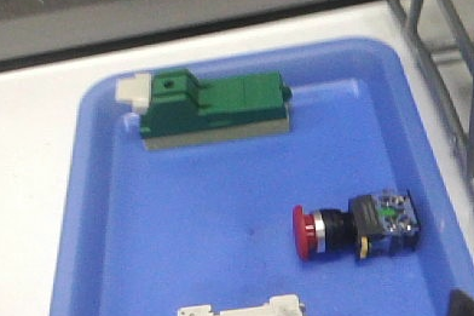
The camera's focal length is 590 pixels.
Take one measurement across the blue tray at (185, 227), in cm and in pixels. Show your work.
Actual span ≈ 25.6 cm
Opposite edges: (54, 285), (462, 240)
Apparent span = √((462 - 54)² + (285 - 240)²) = 410 px
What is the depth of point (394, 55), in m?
0.460
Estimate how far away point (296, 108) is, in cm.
48.0
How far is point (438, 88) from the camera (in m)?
0.445
